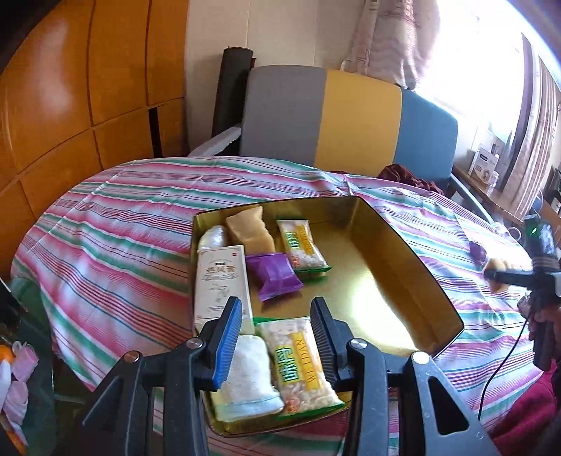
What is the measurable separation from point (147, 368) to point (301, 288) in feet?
0.720

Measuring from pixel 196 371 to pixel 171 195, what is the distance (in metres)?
0.436

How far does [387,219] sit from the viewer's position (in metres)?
0.389

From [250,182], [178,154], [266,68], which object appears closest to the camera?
[250,182]

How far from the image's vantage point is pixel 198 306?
0.178 m

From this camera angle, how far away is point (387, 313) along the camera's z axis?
0.242 metres

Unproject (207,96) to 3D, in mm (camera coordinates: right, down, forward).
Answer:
(-435, -939, 1081)

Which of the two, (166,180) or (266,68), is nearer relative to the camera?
(166,180)

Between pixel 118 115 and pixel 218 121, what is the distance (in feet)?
1.791

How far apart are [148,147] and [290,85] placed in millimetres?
798

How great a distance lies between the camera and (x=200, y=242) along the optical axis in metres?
0.267

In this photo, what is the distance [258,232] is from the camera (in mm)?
263

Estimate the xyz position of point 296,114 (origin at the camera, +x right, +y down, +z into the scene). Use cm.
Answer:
(9.5, -60.5, 86.5)

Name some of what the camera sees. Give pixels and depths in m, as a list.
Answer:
- pale wrapped packet (251, 377): 0.143 m
- gold tray (396, 259): 0.281 m
- purple packet (275, 275): 0.236 m
- tan block (250, 229): 0.268 m
- white box (223, 281): 0.203 m
- green-edged snack packet (300, 365): 0.163 m

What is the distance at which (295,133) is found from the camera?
0.911m

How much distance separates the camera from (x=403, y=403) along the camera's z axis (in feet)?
0.170

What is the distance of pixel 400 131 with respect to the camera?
0.788 m

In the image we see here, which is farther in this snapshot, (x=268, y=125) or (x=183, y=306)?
(x=268, y=125)
